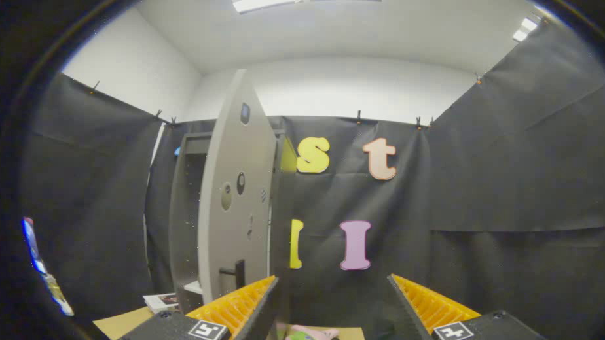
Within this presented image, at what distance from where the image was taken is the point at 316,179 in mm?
1070

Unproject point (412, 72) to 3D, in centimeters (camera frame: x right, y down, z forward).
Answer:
(93.5, -107.4, 153.1)

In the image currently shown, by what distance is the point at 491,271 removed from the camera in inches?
15.43

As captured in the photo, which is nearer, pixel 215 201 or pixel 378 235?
pixel 215 201

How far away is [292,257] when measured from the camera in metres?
0.973

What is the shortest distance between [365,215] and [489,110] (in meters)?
0.784

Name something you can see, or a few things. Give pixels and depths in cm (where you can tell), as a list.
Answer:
- dark handle (236, 274)
- grey shoe cabinet (188, 220): 68.8 cm

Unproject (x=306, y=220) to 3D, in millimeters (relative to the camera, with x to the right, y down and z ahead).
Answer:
(18, 285, 1028)

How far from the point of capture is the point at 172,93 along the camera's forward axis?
171.7 centimetres

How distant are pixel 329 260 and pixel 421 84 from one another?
1728 mm

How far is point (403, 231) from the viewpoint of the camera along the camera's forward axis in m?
0.883

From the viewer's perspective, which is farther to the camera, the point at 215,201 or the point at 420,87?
the point at 420,87

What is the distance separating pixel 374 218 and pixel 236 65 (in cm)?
227.3

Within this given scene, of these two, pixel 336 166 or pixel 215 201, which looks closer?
pixel 215 201

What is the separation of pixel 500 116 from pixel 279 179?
75.8 centimetres

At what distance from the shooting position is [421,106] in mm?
1386

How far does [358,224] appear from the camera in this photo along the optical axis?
3.139 ft

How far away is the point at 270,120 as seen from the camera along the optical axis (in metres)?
1.239
